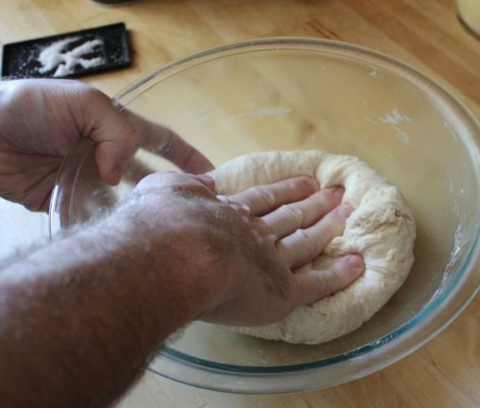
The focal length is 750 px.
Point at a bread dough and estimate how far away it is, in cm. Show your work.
Position in the image: (359, 236)
Endpoints: (302, 152), (367, 319)
Apparent size = sqrt((367 - 302)^2 + (319 - 152)^2) = 179 px
True size: about 16.0 cm
Distance = focal length * true size / apparent size = 750 * 16.0 / 179 = 67.0 cm
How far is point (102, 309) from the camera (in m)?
0.458
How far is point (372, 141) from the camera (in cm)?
76.0
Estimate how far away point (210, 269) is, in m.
0.498
